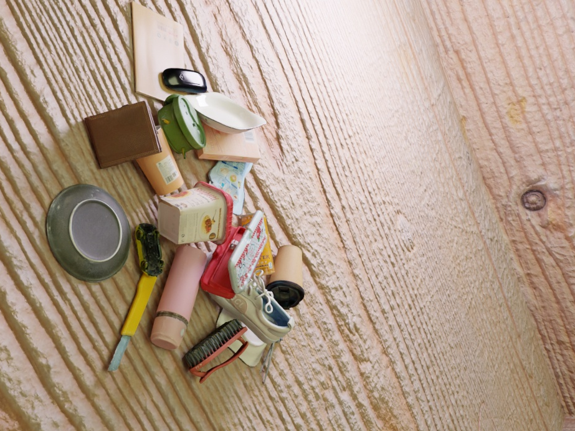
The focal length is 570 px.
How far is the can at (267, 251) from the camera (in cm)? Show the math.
Opposite edges: (251, 213), (263, 274)
Real size across the line of sight: about 14.4 cm
Size in the image = sqrt((263 - 251)^2 + (274 - 213)^2) = 62 px
Depth = focal length * real size / size in the image = 570 * 14.4 / 62 = 132.4 cm
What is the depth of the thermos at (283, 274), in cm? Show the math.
Opposite edges: (283, 245), (286, 309)
Real size across the line of sight: about 15.4 cm
Size in the image = sqrt((286 - 283)^2 + (309 - 245)^2) = 64 px
Depth = focal length * real size / size in the image = 570 * 15.4 / 64 = 137.2 cm
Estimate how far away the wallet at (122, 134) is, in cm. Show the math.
Opposite edges: (90, 141), (154, 122)
Real size across the line of sight: about 12.4 cm
Size in the image = sqrt((154 - 90)^2 + (141 - 122)^2) = 67 px
Depth = focal length * real size / size in the image = 570 * 12.4 / 67 = 105.5 cm
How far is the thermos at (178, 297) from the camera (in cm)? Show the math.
Opposite edges: (195, 246), (161, 348)
Real size across the line of sight: about 20.9 cm
Size in the image = sqrt((195 - 161)^2 + (348 - 246)^2) = 108 px
Depth = focal length * real size / size in the image = 570 * 20.9 / 108 = 110.3 cm
